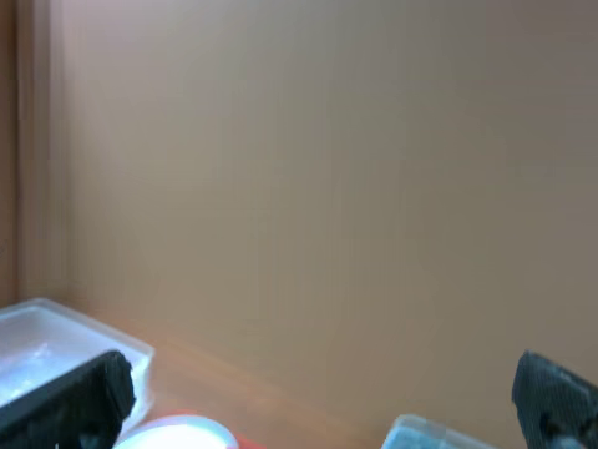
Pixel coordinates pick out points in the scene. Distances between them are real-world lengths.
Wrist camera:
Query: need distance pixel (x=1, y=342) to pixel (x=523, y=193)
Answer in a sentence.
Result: My estimate is 89.5 centimeters.
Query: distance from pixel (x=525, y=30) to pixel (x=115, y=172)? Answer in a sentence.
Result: It's about 79.9 centimeters.
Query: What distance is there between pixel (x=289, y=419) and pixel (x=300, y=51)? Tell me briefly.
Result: 59.9 centimeters
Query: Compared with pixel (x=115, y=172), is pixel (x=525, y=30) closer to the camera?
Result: Yes.
